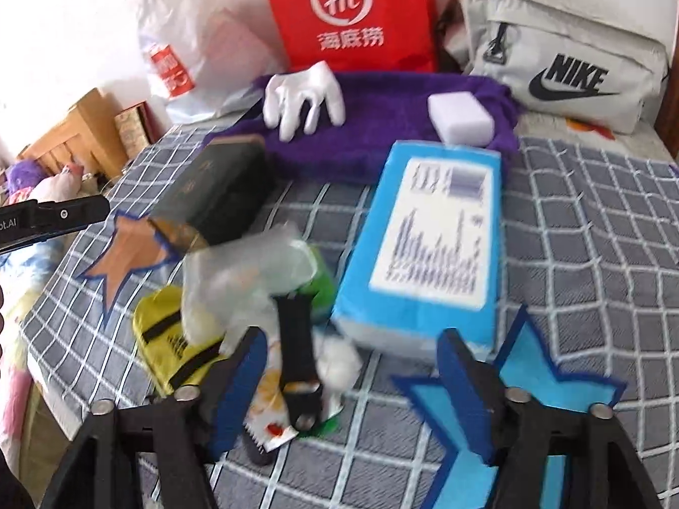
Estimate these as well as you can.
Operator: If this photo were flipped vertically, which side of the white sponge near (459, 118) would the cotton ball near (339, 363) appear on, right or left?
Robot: Left.
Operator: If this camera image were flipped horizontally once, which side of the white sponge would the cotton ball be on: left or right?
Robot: Right.
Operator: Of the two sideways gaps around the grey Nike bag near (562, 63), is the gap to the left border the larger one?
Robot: Yes.
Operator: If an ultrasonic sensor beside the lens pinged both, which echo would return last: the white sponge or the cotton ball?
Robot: The white sponge.
